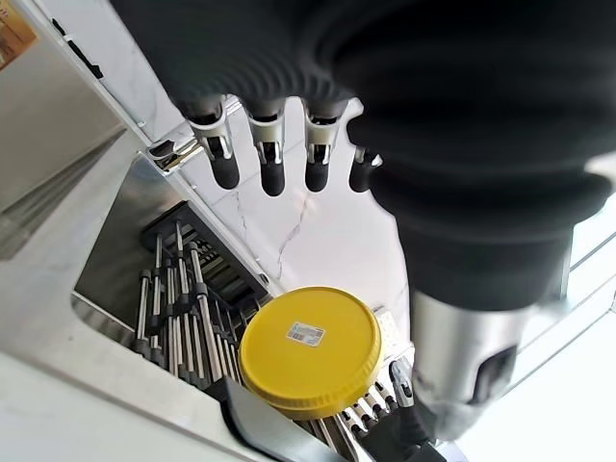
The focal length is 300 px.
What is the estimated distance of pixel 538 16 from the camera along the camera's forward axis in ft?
0.117

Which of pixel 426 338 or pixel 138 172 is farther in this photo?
pixel 138 172

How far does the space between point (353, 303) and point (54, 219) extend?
0.344 meters

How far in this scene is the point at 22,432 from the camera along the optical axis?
0.253ft

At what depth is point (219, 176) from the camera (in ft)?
0.550

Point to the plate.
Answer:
[308,351]

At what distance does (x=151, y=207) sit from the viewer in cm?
40.2

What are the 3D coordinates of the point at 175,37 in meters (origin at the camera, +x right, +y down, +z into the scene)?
(-0.029, -0.044, 0.063)

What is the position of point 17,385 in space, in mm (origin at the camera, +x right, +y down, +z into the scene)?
(-83, 39, 84)

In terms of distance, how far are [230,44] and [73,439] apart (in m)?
0.116

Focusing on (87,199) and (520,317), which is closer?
(520,317)

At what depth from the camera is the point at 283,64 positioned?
0.065m

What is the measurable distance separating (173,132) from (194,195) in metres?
0.170

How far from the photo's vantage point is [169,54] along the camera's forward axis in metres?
0.069

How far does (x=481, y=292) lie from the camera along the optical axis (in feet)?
0.197

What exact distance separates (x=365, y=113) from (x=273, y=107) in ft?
0.226

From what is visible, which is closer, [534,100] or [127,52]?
[534,100]

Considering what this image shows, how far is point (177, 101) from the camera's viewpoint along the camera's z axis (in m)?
0.098
